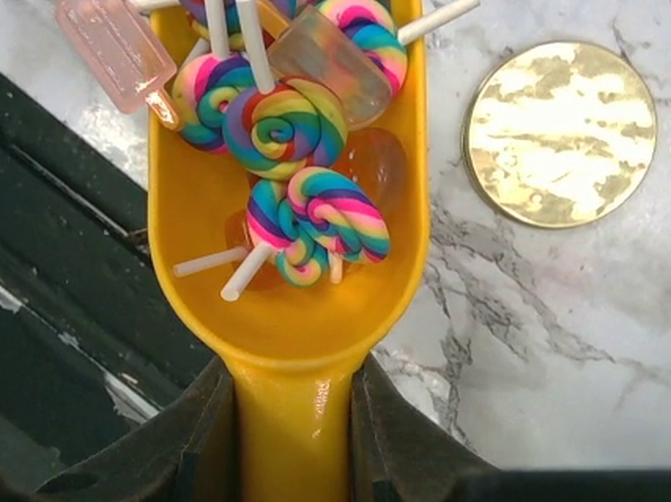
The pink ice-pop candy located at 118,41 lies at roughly 12.4 cm from the camera.
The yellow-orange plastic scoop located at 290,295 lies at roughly 13.9 cm from the camera.
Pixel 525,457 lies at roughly 31.1 cm from the camera.
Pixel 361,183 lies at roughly 14.0 cm from the camera.
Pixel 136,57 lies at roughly 12.4 cm from the camera.
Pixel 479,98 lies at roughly 28.3 cm from the camera.
